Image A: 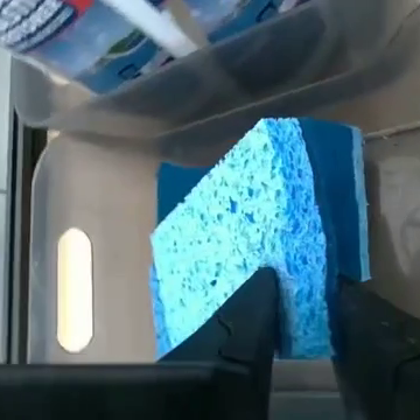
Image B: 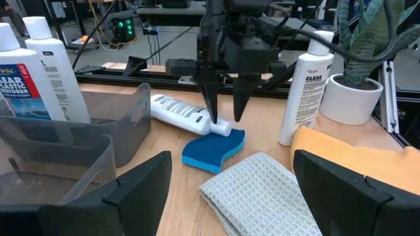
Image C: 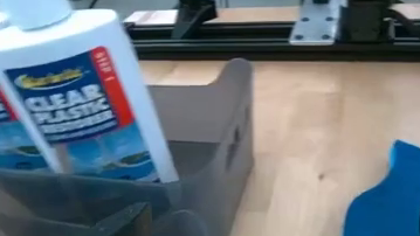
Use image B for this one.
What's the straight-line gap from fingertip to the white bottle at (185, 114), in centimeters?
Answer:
It measures 26.4 centimeters.
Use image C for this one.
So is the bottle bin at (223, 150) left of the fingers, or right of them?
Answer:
Left.
